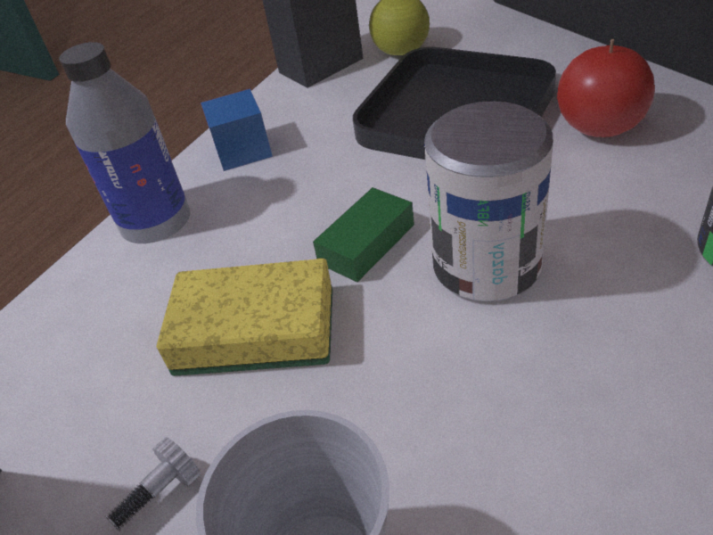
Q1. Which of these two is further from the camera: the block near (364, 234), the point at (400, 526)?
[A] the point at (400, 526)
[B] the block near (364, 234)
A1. [B]

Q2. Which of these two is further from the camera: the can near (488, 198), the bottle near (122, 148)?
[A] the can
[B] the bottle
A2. [B]

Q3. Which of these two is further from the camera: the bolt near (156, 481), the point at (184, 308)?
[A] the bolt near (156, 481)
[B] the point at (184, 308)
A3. [B]

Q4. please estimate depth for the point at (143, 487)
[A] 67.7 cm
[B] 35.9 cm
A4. [B]

